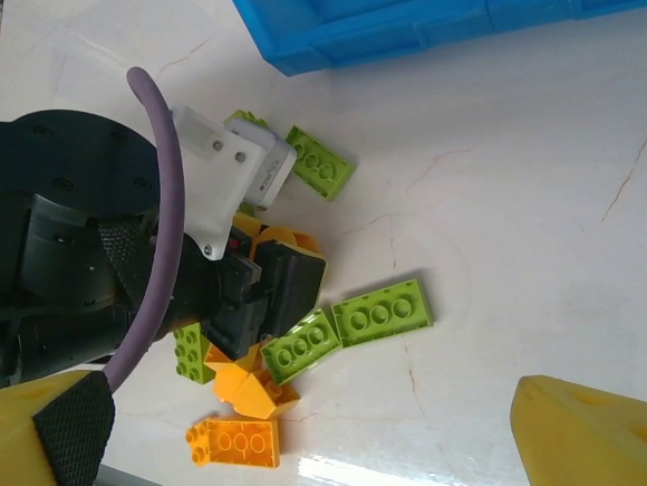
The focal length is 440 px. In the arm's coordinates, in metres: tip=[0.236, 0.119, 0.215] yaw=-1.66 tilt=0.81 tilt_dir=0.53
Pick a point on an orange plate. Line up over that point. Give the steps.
Orange plate: pixel (238, 442)
Going straight down, the gripper lands at: (482, 338)
Error right in the picture ≈ -0.174 m
Error up in the picture ≈ -0.082 m
Picture right, in the arm's axes = (cos(yaw), sin(yaw)) = (cos(-1.66), sin(-1.66)) = (-0.089, -0.996)
Picture up, in the arm's axes = (-sin(yaw), cos(yaw)) = (0.996, -0.089)
Move = error right · picture right + error up · picture up = -0.174 · (-0.089, -0.996) + (-0.082) · (0.996, -0.089) = (-0.066, 0.181) m
Target = tip + move = (0.236, 0.119) + (-0.066, 0.181) = (0.170, 0.300) m
Distance to move = √((-0.066)² + 0.181²) = 0.193 m
Lined up already (within 0.02 m)? 0.193 ≥ 0.02, so no
